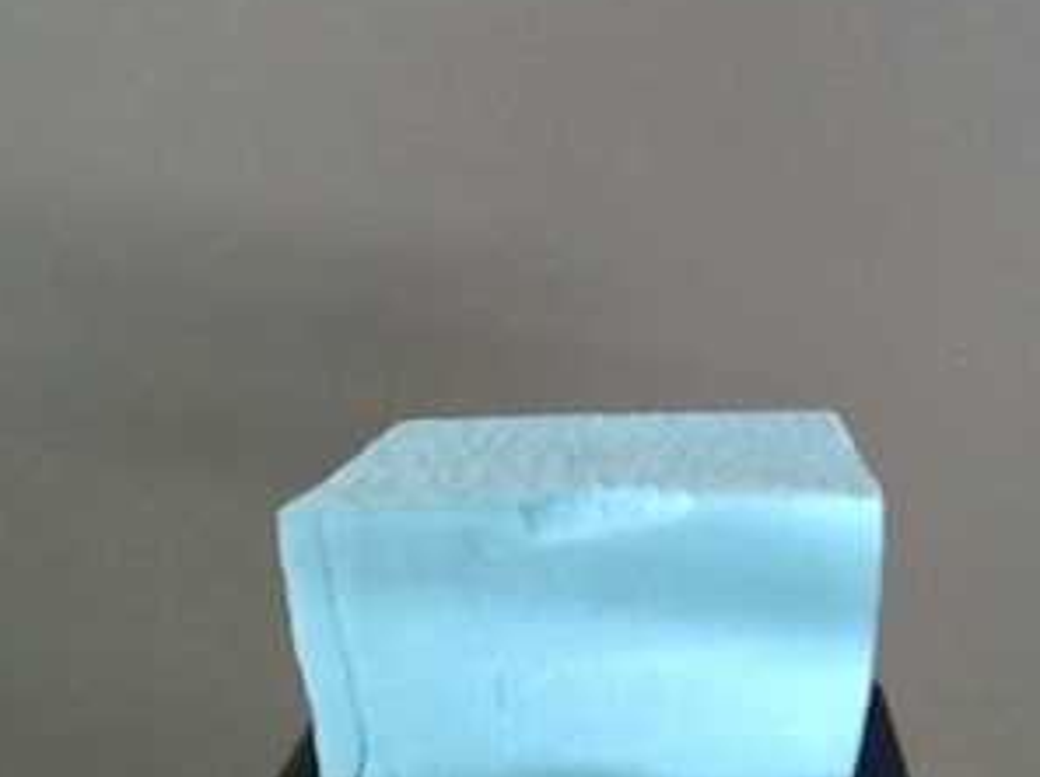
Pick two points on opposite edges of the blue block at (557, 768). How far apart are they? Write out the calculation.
True size ≈ 5.4 cm
Endpoints: (320, 768), (852, 768)
Apparent size = 852 - 320 = 532 px
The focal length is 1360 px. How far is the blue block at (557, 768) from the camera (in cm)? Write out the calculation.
Depth = focal length · true size / apparent size = 1360 · 5.4 / 532 = 13.8 cm
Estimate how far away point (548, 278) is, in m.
0.57
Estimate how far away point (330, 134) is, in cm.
56.0
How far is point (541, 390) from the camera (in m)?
0.58
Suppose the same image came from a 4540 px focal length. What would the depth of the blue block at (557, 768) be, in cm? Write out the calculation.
Depth = focal length · true size / apparent size = 4540 · 5.4 / 532 = 46.1 cm
